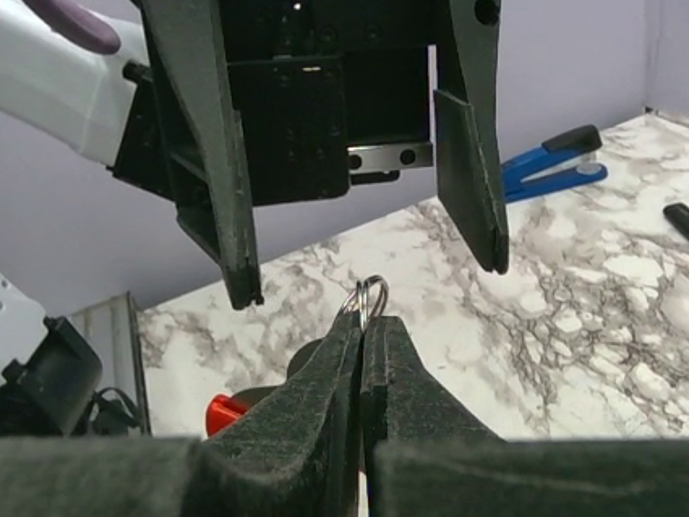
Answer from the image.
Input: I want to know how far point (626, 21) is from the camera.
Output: about 814 mm
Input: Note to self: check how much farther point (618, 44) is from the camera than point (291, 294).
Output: about 145 mm
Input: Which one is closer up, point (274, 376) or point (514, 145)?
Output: point (274, 376)
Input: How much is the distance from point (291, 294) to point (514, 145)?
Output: about 377 mm
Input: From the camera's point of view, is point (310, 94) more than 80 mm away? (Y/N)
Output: Y
